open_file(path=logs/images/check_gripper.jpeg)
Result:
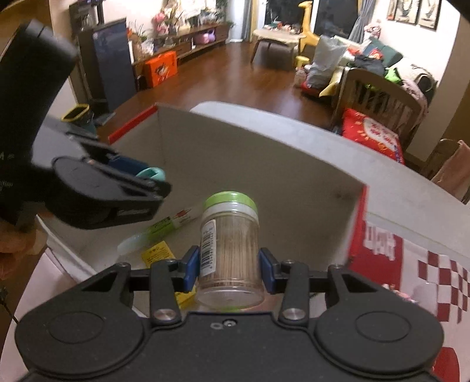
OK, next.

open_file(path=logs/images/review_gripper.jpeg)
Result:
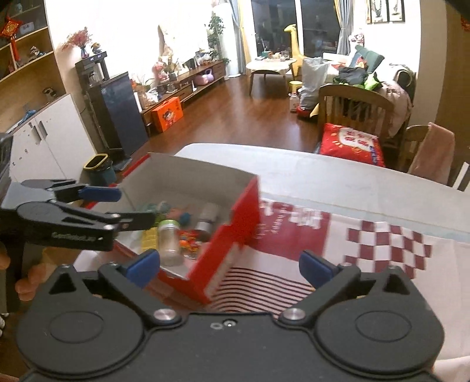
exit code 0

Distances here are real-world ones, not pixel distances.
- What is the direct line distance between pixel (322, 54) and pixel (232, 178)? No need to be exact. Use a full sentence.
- The straight-line distance between pixel (322, 54) and pixel (232, 178) is 4.73 meters.
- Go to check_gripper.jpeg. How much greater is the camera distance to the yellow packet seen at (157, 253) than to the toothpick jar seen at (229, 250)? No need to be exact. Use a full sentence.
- Relative to the camera, the yellow packet seen at (157, 253) is deeper than the toothpick jar seen at (229, 250) by 0.10 meters.
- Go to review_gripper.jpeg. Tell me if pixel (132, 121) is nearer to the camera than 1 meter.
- no
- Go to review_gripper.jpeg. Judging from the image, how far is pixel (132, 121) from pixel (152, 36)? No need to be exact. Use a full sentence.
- In the real scene, pixel (132, 121) and pixel (152, 36) are separated by 1.47 meters, point to point.
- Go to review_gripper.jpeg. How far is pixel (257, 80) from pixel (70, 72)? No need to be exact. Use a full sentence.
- The estimated distance from pixel (70, 72) to pixel (257, 80) is 3.26 meters.
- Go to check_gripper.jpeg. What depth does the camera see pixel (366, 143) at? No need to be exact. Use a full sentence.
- In camera coordinates, pixel (366, 143) has a depth of 0.75 meters.
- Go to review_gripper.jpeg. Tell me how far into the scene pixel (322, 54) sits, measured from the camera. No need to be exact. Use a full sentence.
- From the lens, pixel (322, 54) is about 3.50 meters away.
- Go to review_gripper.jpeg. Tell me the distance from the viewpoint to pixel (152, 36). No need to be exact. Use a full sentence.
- Pixel (152, 36) appears at a camera distance of 2.29 meters.
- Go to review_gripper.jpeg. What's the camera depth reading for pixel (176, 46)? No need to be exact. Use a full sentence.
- The distance between the lens and pixel (176, 46) is 2.70 meters.
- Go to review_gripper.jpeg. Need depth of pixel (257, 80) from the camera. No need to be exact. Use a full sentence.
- The camera sees pixel (257, 80) at a depth of 3.72 meters.
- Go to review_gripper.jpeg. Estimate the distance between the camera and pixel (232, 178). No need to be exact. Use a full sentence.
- The depth of pixel (232, 178) is 0.40 meters.
